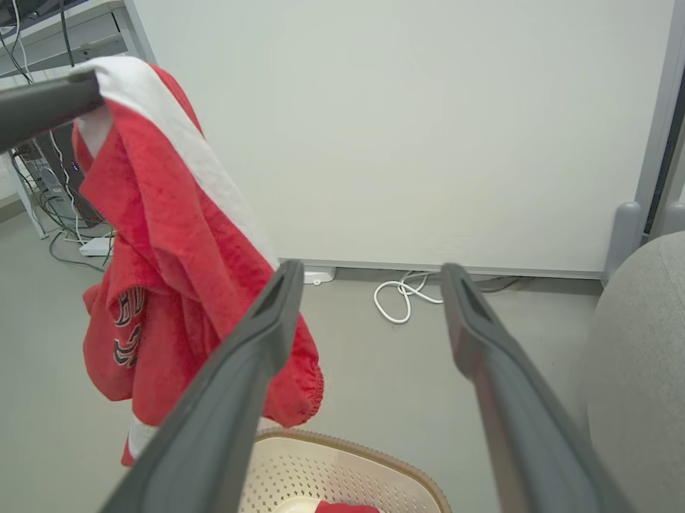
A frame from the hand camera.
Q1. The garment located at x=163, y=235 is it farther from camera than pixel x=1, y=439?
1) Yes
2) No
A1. 2

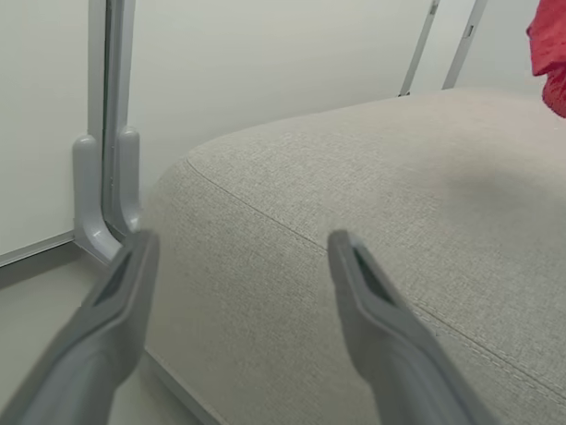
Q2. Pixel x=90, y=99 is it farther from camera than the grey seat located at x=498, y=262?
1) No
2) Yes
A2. 2

